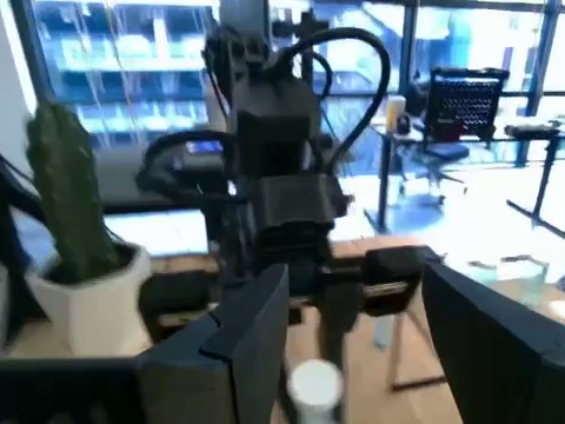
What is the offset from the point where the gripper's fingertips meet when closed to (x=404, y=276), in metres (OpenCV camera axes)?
(0.062, 0.026, 0.149)

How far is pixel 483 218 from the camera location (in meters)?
3.061

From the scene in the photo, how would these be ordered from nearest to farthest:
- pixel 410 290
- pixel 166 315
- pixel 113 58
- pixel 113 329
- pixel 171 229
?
pixel 166 315
pixel 410 290
pixel 113 329
pixel 171 229
pixel 113 58

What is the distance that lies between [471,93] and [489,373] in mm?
2507

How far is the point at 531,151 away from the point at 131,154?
12.738ft

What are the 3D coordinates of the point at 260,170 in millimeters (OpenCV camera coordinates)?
(-15, -31, 286)

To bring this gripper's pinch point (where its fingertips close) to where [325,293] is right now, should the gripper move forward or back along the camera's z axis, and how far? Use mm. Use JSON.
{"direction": "forward", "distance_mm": 140}

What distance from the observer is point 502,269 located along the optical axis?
0.384m

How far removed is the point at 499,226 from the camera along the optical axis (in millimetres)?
2916

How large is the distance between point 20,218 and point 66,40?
314.5 cm

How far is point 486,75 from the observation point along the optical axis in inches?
84.37

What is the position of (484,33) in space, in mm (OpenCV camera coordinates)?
(1896, -1677, 3376)

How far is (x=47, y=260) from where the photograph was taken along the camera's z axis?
543mm

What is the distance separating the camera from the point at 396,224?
9.807ft

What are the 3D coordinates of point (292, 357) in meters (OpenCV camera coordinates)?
(0.016, 0.211, 0.555)

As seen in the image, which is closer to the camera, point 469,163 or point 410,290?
point 410,290

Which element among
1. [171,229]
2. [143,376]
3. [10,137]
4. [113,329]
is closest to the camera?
[143,376]

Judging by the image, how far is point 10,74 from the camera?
290.4 centimetres

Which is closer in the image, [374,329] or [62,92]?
[374,329]

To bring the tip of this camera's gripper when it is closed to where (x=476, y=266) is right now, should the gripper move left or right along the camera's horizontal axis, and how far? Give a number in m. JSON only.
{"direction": "right", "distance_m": 0.179}

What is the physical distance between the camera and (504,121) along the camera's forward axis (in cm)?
259.9

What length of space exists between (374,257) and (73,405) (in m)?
0.238

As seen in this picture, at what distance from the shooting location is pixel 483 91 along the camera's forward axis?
85.86 inches

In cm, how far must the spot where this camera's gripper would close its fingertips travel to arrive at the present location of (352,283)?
15.1

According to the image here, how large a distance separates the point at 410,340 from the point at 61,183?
20.38 inches

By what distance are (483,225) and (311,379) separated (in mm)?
3194

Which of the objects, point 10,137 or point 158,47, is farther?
point 158,47
